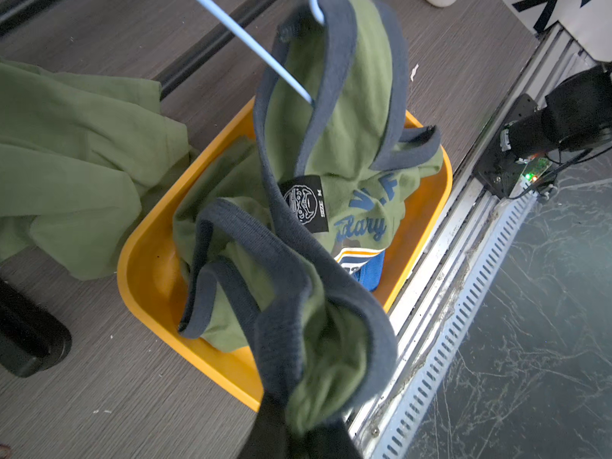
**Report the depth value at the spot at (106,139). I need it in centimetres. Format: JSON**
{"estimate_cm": 24.0}

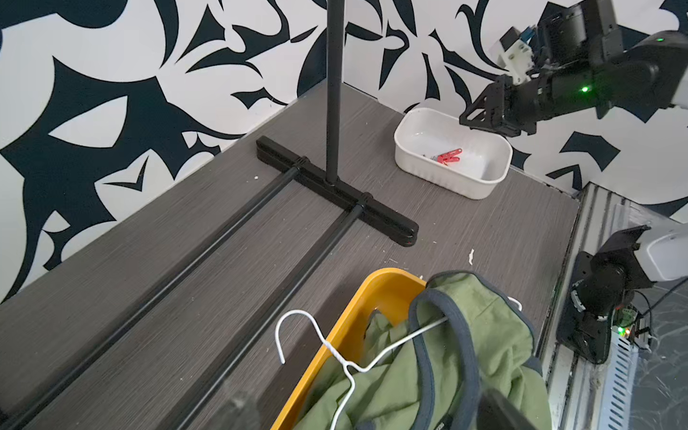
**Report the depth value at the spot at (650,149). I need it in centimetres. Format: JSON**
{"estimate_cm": 62.0}

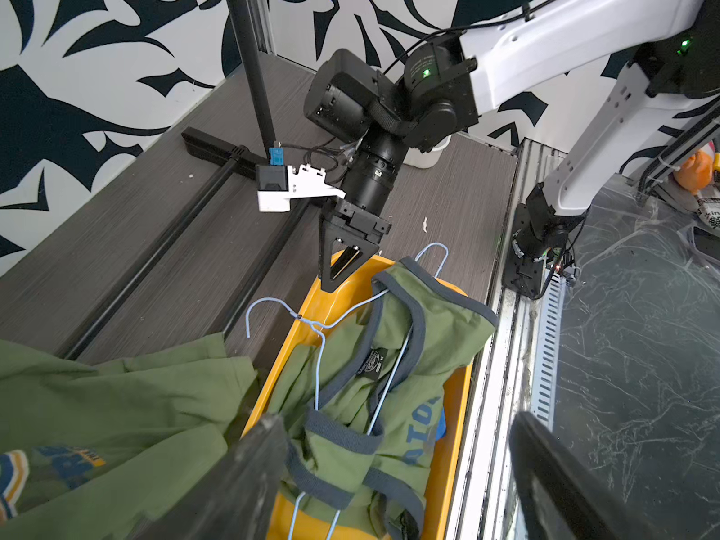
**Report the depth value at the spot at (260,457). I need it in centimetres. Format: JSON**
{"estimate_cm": 8.7}

